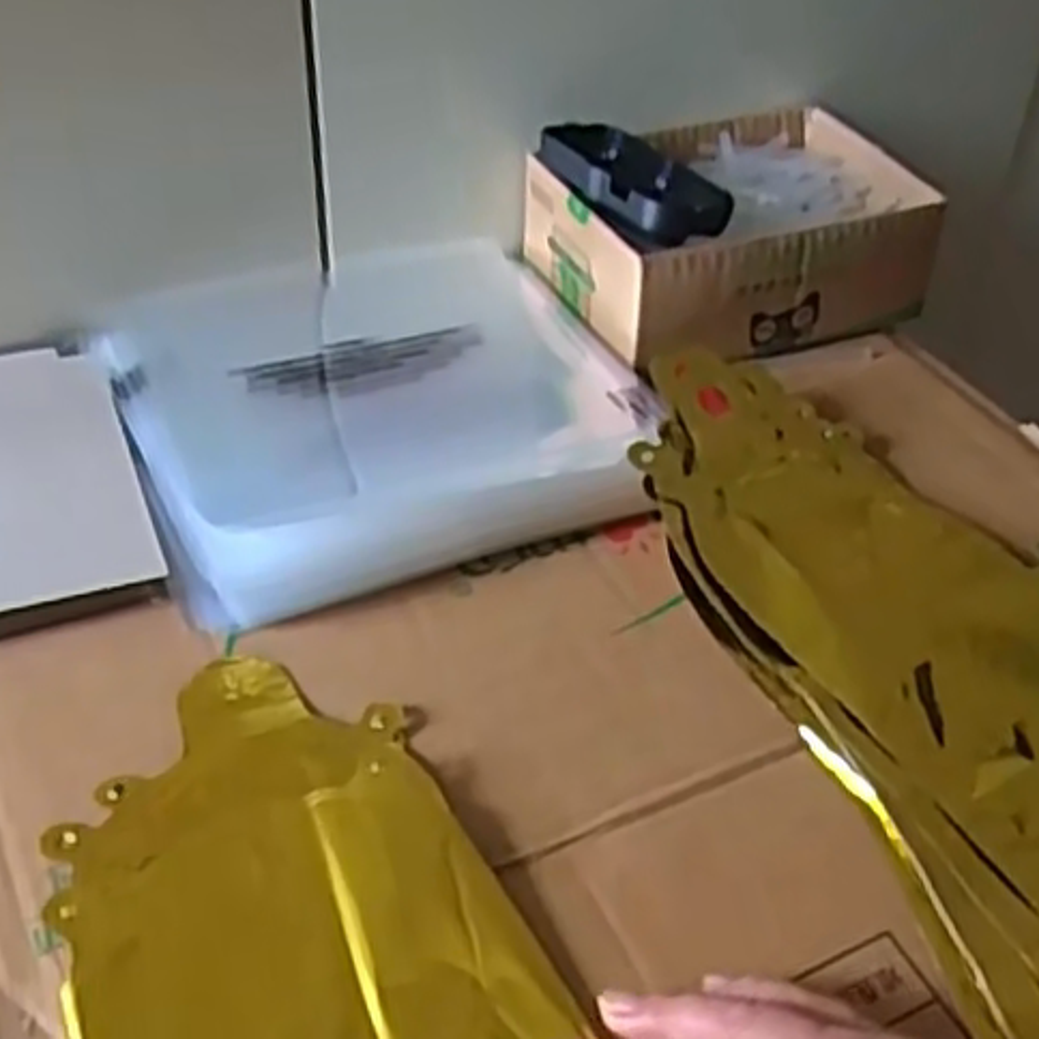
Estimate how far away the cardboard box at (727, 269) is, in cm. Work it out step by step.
Edges: (537, 275), (946, 200)
True span ~ 21.8 cm
Span in pixels = sqrt((946 - 537)**2 + (275 - 200)**2) = 416 px
Focal length ~ 1340 px
Depth = focal length * true span / span in pixels = 1340 * 21.8 / 416 = 70.2 cm
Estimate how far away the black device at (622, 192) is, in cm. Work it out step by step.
Edges: (542, 129), (720, 233)
True span ~ 10.1 cm
Span in pixels = sqrt((720 - 542)**2 + (233 - 129)**2) = 206 px
Depth = focal length * true span / span in pixels = 1340 * 10.1 / 206 = 65.7 cm
